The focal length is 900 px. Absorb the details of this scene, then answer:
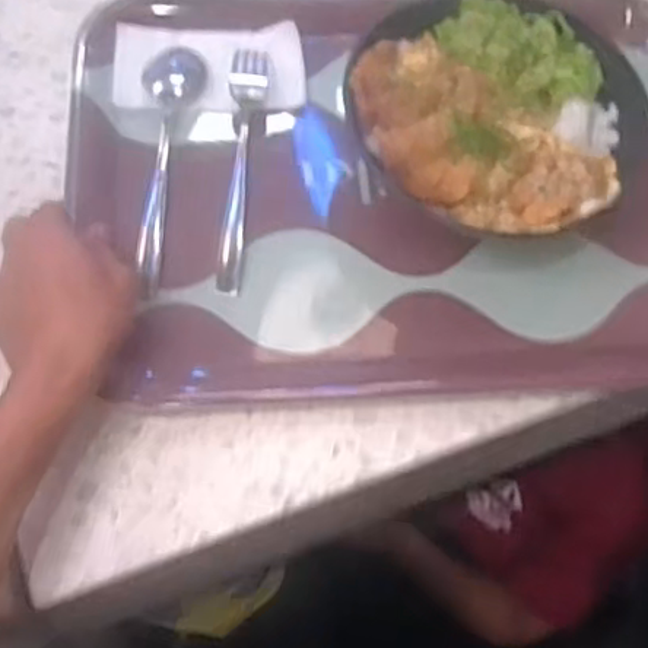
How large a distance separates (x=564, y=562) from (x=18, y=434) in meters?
0.792

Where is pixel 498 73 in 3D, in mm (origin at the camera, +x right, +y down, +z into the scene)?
(110, -158, 564)

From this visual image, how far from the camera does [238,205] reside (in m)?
0.574

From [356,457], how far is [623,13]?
1.254 feet

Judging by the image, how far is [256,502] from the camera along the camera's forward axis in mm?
502

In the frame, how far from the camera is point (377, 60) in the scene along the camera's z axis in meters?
0.549

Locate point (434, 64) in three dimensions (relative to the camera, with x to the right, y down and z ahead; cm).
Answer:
(6.9, -16.2, 56.0)

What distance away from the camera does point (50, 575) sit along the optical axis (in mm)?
474

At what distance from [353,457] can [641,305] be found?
22.1 centimetres

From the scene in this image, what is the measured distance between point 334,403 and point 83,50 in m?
0.306

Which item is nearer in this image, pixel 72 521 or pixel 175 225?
pixel 72 521

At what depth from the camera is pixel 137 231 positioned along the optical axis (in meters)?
0.566

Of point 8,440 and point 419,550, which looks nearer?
point 8,440

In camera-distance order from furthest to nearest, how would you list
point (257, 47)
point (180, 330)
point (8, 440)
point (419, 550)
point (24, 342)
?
point (419, 550) > point (257, 47) > point (180, 330) > point (24, 342) > point (8, 440)

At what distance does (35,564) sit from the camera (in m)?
0.478

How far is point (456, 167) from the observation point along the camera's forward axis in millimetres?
522

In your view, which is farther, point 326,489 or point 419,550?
point 419,550

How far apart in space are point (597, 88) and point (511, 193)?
110mm

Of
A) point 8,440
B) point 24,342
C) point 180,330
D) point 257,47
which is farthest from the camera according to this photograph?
point 257,47

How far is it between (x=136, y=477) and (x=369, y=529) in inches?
23.18

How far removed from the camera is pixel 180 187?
0.584 metres

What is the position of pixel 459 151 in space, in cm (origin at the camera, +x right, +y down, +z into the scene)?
(7.9, -10.1, 52.3)

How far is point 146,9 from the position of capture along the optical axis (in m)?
0.636
